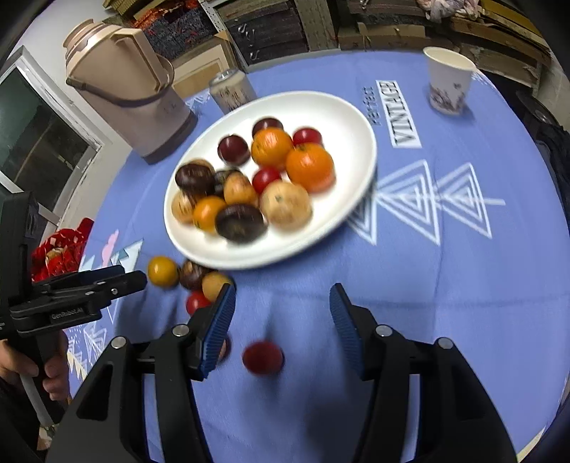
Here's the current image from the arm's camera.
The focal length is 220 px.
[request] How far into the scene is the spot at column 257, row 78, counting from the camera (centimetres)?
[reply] 39.3 centimetres
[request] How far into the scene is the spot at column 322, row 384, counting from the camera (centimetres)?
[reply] 13.9 centimetres
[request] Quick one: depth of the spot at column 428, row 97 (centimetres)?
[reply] 22.2 centimetres
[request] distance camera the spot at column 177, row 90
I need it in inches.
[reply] 43.2 inches
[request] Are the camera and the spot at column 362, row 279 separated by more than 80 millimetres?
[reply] yes
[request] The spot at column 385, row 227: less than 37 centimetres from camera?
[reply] yes
